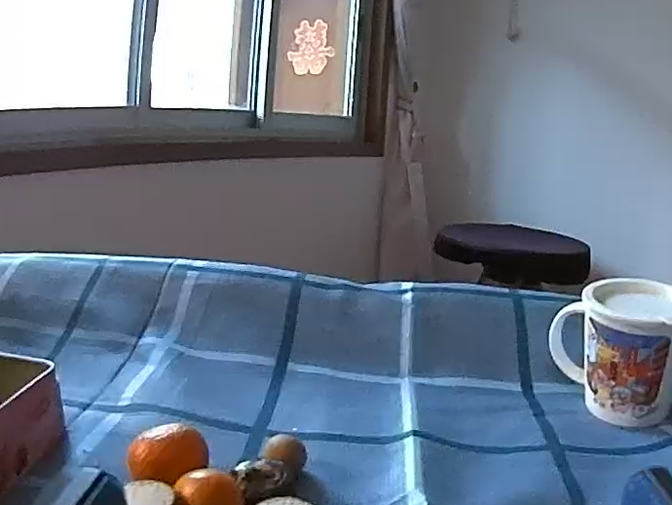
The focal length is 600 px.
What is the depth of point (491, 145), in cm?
263.4
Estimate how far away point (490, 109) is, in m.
2.597
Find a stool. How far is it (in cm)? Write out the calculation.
Position in the image: (520, 256)
Edges: (435, 243), (590, 269)
Apparent span = √((590 − 435)² + (269 − 243)²) = 157 px
Real span ≈ 60.1 cm
Depth = focal length × real span / apparent span = 600 × 60.1 / 157 = 229.7 cm
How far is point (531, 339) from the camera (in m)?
0.515
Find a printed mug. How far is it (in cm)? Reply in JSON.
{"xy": [639, 323], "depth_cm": 39.2}
